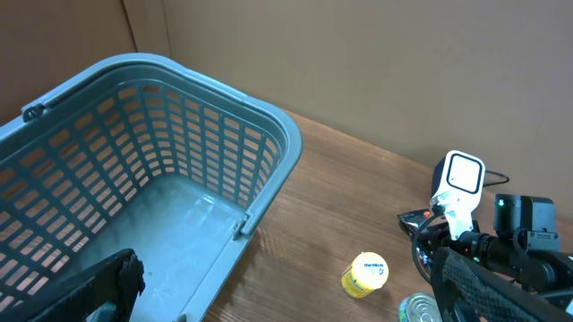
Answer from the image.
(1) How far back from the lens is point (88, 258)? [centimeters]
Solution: 47.2 centimeters
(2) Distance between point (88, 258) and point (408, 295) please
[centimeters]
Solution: 56.4 centimeters
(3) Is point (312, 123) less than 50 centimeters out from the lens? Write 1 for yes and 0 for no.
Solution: 0
